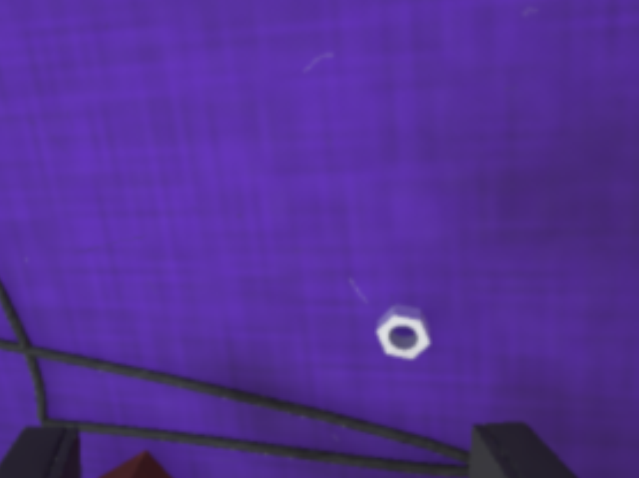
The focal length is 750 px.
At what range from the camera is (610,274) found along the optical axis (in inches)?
8.25

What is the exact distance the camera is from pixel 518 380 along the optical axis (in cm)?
22.8

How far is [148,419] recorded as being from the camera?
0.259m

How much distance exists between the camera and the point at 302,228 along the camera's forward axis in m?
0.218

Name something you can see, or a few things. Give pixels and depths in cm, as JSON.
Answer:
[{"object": "nut", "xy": [403, 343], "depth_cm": 22.5}]

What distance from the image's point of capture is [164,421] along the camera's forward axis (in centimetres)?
25.8

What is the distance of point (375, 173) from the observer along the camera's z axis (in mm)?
207

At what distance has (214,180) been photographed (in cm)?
21.5

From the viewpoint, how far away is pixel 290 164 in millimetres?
210
